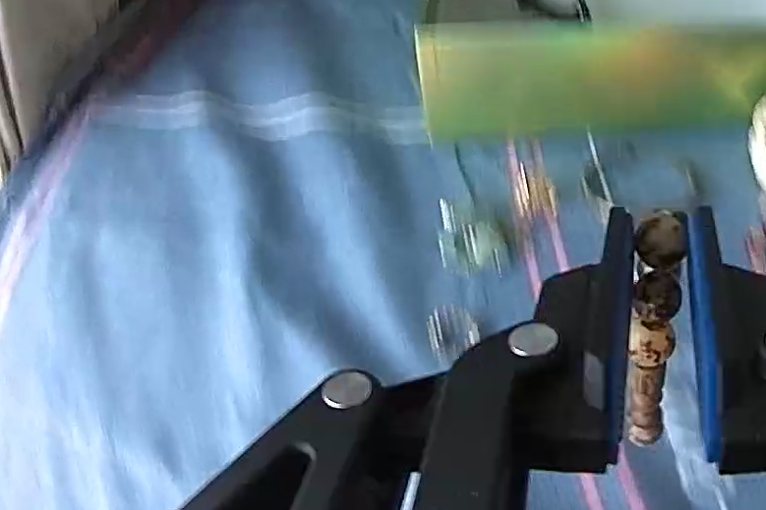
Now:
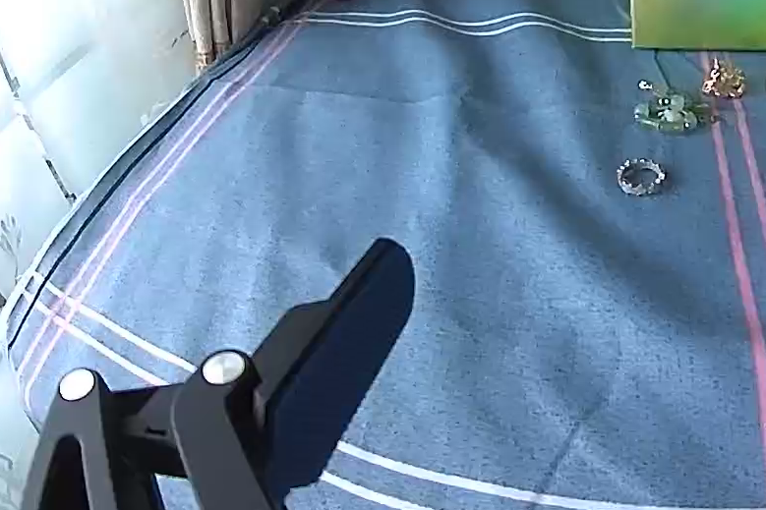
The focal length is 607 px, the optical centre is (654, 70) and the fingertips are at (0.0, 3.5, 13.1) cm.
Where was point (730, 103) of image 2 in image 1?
[542, 221]
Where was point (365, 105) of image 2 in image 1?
[158, 241]
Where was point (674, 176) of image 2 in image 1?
[487, 323]
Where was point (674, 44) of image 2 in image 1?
[476, 131]
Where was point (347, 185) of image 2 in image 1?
[156, 355]
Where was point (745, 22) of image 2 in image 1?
[556, 105]
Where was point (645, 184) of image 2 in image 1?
[456, 338]
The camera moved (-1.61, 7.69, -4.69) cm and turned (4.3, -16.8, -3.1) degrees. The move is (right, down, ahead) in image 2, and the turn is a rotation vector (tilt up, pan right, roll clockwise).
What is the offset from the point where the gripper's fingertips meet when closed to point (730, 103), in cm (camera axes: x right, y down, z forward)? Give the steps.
Match in image 1: (542, 221)
Lens distortion: small
Corrected for the turn = (542, 221) rotated by (-4.3, 16.8, 3.1) degrees = (712, 267)
Parallax in y = 267 - 103 = 164 px
Pixels from centre = 267 - 70 = 197 px
Depth = (focal length * move down - pixels from centre * move ahead) / parallax = (607 * 7.69 - 197 * (-4.69)) / 164 = (4667.83 - (-923.93)) / 164 = 5591.76 / 164 = 34.1 cm
Right of the camera = (x - centre x) * depth / focal length = (730 - 654) * 34.1 / 607 = 4.3 cm
Down from the camera = (y - centre y) * depth / focal length = (103 - 70) * 34.1 / 607 = 1.9 cm
Offset = (right, down, depth) - fingertips = (4.3, 1.9, 34.1) - (0.0, 3.5, 13.1) = (4.3, -1.6, 21.0) cm
Would closing now pinch that exact spot? no
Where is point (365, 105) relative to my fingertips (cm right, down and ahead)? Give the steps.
Match in image 1: (158, 241)
Lens distortion: too large to triangulate
Depth by eye ≈ 33.5 cm
Right of the camera ≈ -17.4 cm
Down from the camera ≈ 2.1 cm
Offset = (right, down, depth) - fingertips = (-17.4, 2.1, 33.5) - (0.0, 3.5, 13.1) = (-17.4, -1.4, 20.4) cm
Would closing now pinch that exact spot? no
